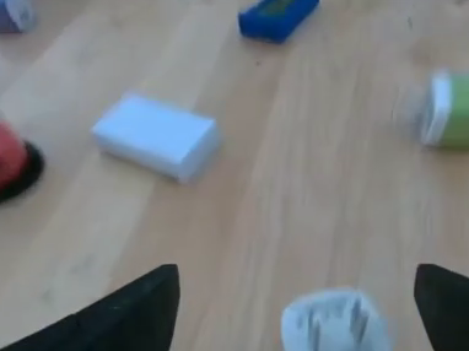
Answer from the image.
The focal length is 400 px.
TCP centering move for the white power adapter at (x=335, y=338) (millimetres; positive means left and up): (-11, -17)
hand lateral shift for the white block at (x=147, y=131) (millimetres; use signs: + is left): 67
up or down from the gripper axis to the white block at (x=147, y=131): up
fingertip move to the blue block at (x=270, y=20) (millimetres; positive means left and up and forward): (3, 83, 197)
